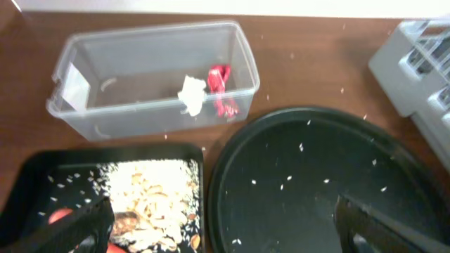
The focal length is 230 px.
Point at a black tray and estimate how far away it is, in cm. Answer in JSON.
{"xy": [278, 220], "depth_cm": 33.7}
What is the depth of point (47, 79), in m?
0.478
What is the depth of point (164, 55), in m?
0.467
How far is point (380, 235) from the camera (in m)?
0.069
